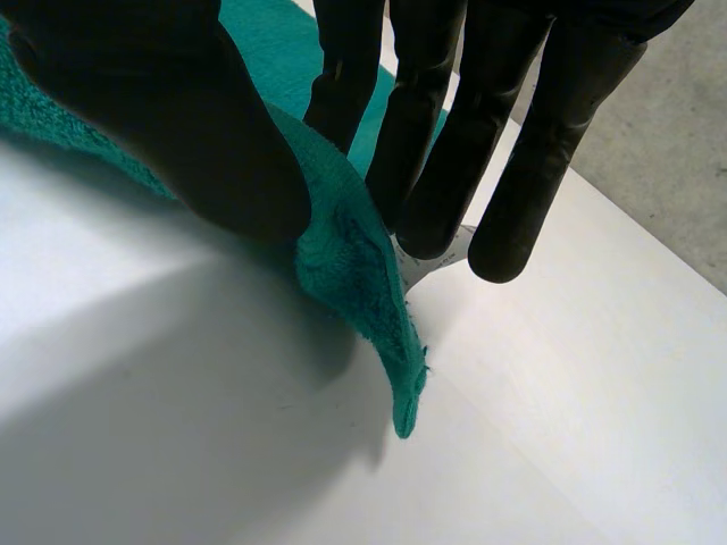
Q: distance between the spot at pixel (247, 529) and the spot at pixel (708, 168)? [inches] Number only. 26.3
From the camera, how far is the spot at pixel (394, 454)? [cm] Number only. 15.7
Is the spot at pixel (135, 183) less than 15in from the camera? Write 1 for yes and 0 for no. 1
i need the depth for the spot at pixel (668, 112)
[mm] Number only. 558
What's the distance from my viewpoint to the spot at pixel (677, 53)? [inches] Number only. 21.1
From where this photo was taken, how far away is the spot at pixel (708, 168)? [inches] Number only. 21.8
